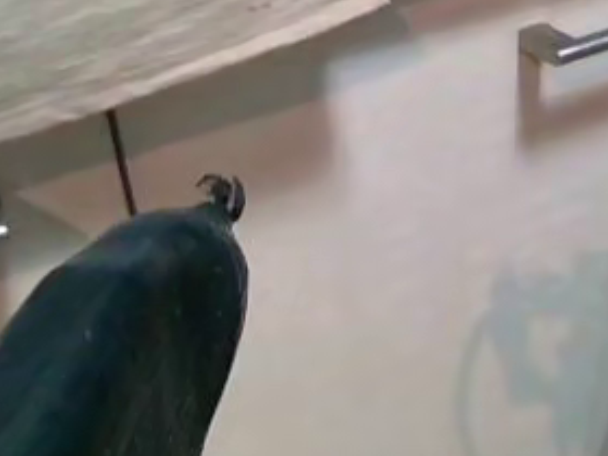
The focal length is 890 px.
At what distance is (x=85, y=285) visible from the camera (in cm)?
7.7

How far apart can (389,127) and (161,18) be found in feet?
0.44

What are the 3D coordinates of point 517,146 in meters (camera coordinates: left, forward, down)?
(-0.107, 0.431, -0.040)

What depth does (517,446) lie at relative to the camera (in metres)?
0.57

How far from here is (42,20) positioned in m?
0.27

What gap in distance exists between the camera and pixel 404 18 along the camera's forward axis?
363 mm

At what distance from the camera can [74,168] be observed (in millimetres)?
333

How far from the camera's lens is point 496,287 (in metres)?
0.48

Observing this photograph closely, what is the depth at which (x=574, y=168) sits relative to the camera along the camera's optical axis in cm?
45.8

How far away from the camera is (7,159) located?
31.9cm

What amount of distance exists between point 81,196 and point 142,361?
0.895 feet

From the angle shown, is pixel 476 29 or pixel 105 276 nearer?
pixel 105 276

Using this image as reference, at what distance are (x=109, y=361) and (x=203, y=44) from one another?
0.780 feet

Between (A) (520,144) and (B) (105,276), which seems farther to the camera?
(A) (520,144)

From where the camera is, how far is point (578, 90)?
429 millimetres

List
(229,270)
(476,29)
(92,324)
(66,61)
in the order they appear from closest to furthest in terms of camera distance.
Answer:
(92,324) < (229,270) < (66,61) < (476,29)

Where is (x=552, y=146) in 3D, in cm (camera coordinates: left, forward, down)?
(-12.8, 44.2, -4.1)

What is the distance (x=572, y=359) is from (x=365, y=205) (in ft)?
0.71

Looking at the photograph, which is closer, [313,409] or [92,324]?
[92,324]

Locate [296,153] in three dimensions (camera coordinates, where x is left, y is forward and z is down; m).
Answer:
(0.002, 0.375, -0.032)

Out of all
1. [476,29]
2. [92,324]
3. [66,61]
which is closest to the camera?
[92,324]
